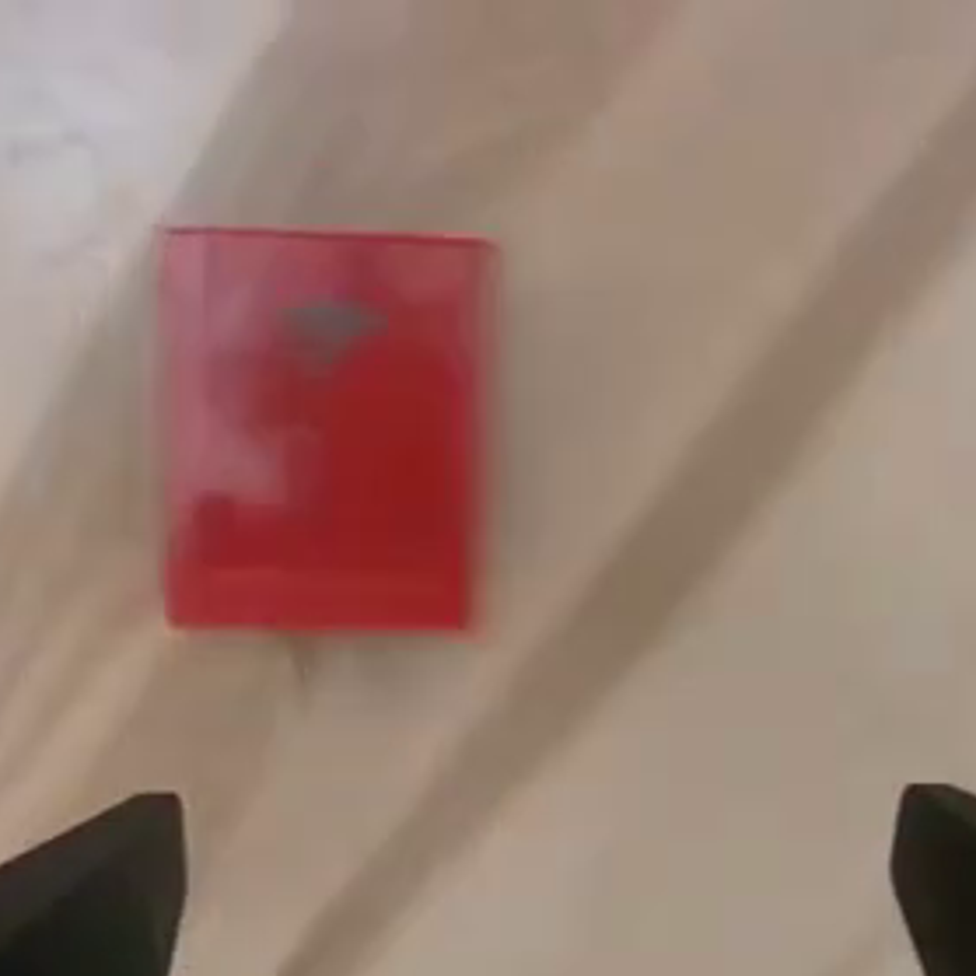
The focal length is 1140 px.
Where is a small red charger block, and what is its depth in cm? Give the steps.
Pixel: (323, 320)
Edges: (317, 631), (329, 233)
Span in pixels = √((329 - 317)² + (631 - 233)²) = 398 px
Real span ≈ 5.4 cm
Depth = focal length × real span / span in pixels = 1140 × 5.4 / 398 = 15.5 cm
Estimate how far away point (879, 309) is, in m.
0.182
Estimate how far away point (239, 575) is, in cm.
15.8
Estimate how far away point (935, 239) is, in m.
0.180
